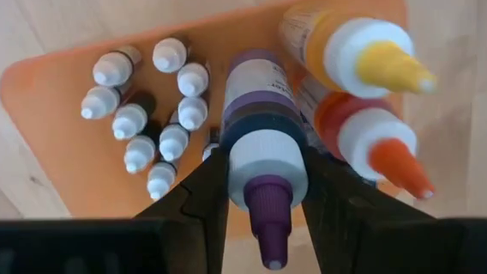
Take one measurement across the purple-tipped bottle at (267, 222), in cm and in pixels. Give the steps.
True span ≈ 1.1 cm
Edges: (250, 222), (291, 222)
Span in the image = 291 − 250 = 41 px
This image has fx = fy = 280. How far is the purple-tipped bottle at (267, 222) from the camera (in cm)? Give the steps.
Depth = focal length × true span / span in the image = 280 × 1.1 / 41 = 7.5 cm
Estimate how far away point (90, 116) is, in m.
0.150
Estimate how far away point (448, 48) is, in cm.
19.3
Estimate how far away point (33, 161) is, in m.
0.213
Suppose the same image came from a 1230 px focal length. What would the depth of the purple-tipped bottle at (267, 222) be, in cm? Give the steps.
Depth = focal length × true span / span in the image = 1230 × 1.1 / 41 = 33.0 cm
